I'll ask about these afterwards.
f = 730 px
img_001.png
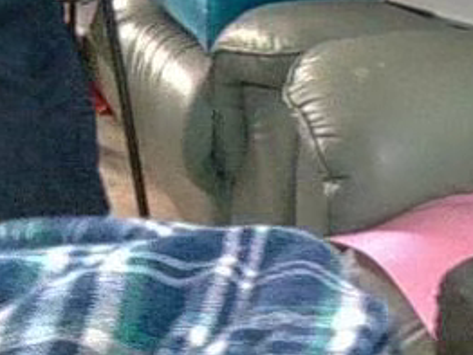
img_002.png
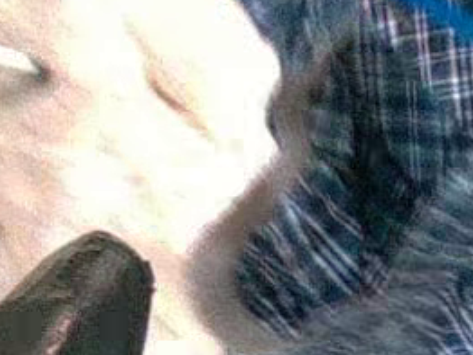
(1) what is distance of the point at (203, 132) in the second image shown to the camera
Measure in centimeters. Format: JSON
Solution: {"value_cm": 104.5}
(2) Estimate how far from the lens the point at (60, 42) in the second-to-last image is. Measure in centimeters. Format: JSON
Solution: {"value_cm": 74.8}
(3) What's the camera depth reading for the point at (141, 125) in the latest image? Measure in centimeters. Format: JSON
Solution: {"value_cm": 103.8}
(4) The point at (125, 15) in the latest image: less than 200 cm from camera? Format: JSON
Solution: {"value": true}
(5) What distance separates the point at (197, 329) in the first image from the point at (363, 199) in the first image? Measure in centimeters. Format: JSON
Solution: {"value_cm": 66.8}
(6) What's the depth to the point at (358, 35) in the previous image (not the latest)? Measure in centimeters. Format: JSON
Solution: {"value_cm": 90.4}
